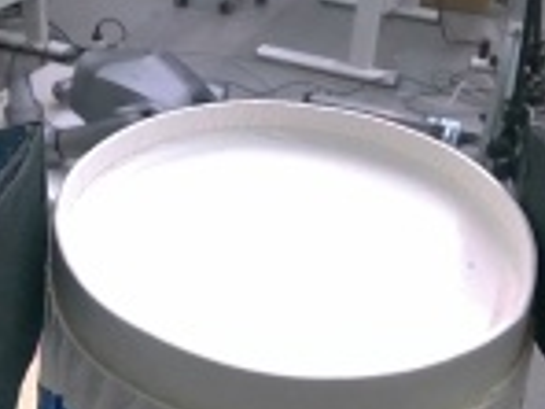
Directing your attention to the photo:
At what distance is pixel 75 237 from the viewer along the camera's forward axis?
0.297 feet

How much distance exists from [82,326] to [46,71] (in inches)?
97.98

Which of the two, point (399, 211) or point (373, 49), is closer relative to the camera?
point (399, 211)

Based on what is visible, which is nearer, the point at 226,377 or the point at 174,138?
the point at 226,377

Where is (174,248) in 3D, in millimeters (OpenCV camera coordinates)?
(-11, 5, 92)

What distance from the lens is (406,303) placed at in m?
0.09

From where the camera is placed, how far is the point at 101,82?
1.98 metres

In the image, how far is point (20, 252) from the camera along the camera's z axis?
3.52 inches

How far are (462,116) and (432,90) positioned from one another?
22.7cm

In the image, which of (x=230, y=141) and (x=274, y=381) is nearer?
(x=274, y=381)

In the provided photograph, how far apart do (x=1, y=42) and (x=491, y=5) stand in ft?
6.42

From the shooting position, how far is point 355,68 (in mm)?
2729

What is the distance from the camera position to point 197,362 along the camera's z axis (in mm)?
73

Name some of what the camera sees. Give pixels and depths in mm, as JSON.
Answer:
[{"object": "top cup", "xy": [285, 359], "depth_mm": 78}]

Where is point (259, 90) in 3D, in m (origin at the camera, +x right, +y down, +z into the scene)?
(-0.047, -0.369, 2.575)

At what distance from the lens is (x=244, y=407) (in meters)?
0.07

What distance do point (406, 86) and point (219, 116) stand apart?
2.64m

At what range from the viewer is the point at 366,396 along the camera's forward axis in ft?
0.24
